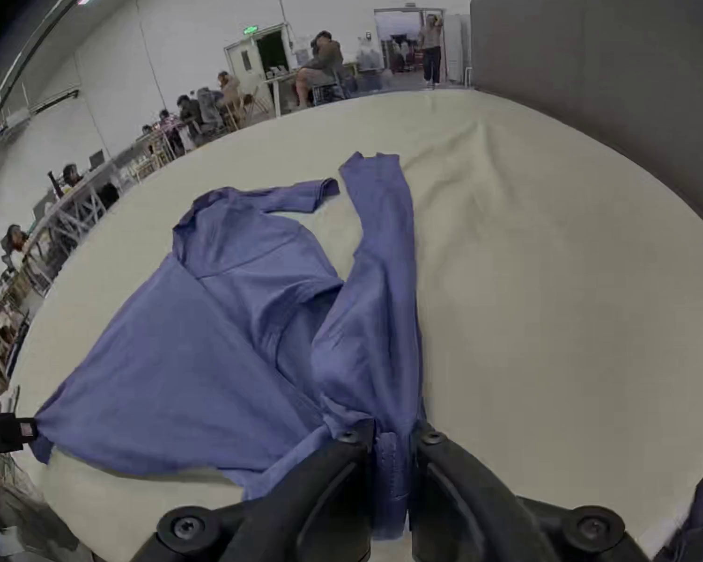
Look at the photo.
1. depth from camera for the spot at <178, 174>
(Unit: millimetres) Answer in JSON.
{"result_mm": 835}
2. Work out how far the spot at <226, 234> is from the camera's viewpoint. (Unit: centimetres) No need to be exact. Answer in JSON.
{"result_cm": 31}
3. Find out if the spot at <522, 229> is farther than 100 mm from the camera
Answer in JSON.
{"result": true}
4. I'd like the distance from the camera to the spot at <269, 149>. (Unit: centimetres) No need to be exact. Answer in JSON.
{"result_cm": 65}
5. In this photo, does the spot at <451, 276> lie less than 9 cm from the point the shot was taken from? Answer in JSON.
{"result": false}
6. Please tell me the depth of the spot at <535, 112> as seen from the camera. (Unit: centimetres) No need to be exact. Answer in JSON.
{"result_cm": 60}
